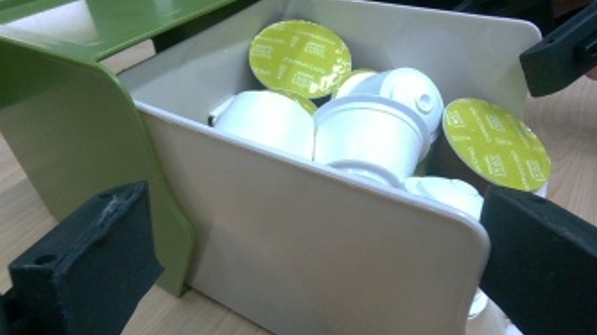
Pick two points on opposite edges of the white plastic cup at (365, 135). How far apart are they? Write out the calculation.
True size ≈ 5.0 cm
Edges: (314, 118), (424, 155)
Apparent size = sqrt((424 - 314)^2 + (155 - 118)^2) = 116 px
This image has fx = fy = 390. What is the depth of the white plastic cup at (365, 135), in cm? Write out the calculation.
Distance from the camera = focal length * true size / apparent size = 390 * 5.0 / 116 = 16.8 cm
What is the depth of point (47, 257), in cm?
6.6
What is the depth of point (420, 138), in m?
0.163
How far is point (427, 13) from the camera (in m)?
0.183
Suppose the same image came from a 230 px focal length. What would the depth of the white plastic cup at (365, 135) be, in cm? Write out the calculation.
Distance from the camera = focal length * true size / apparent size = 230 * 5.0 / 116 = 9.9 cm
